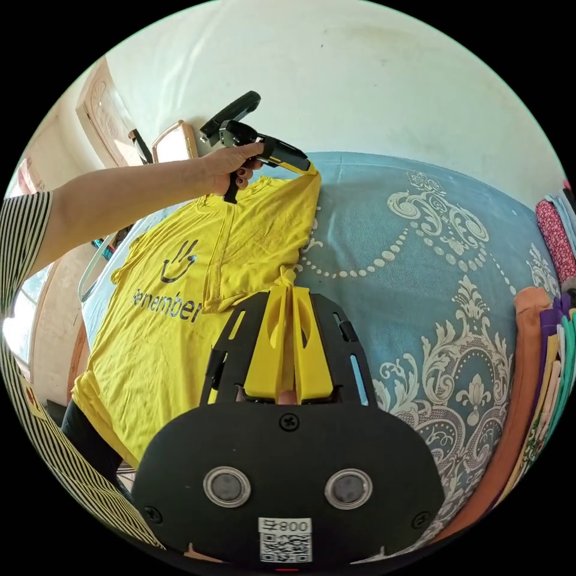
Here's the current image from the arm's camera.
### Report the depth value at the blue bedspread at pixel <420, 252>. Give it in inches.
About 9.7in.

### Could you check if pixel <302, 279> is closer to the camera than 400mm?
Yes.

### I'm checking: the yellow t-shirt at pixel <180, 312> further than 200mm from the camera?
Yes.

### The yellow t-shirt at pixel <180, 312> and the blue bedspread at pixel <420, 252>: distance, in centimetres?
About 48.1cm.

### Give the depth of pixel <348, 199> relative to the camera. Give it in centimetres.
About 36.1cm.

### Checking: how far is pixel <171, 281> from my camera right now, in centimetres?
About 36.8cm.

